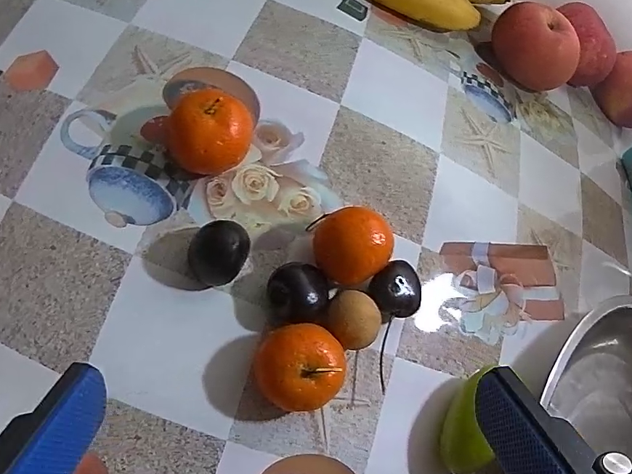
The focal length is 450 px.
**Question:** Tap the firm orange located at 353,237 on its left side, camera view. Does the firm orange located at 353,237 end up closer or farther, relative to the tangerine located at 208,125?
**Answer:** farther

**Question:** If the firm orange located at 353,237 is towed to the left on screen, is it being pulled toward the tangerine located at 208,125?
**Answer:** yes

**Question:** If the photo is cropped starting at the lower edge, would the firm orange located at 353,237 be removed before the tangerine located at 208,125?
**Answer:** yes

